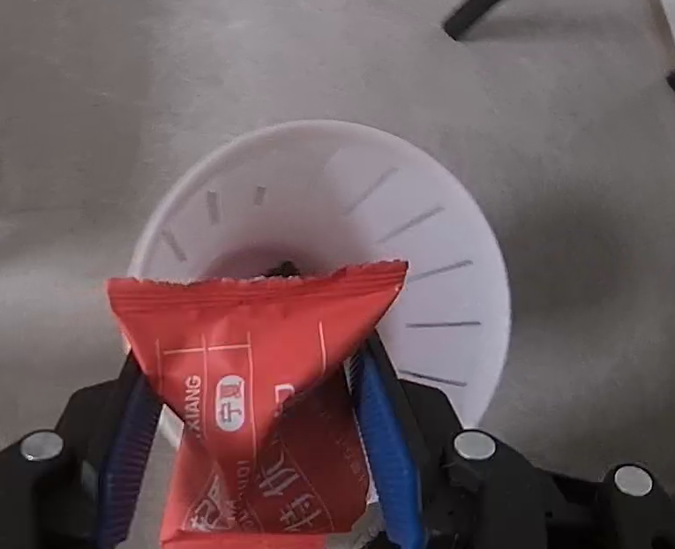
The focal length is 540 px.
The point at (296, 420) lies at roughly 10.5 cm from the camera.
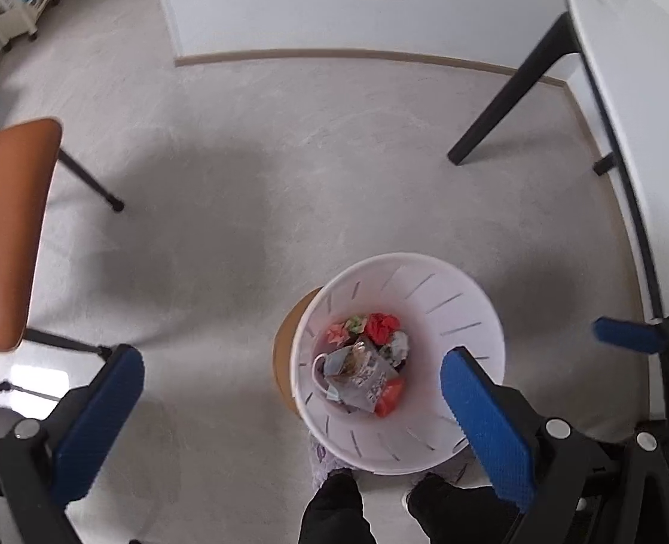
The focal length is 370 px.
The point at (385, 346) lies at roughly 59.8 cm from the camera.
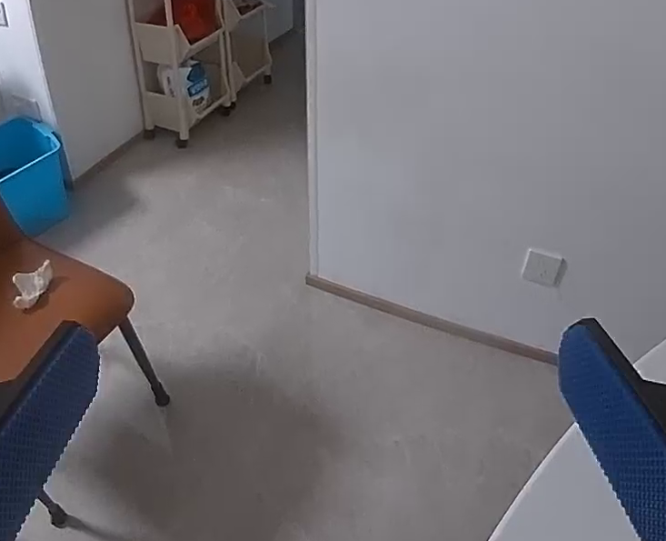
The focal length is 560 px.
The point at (201, 329) lies at roughly 155.7 cm from the camera.
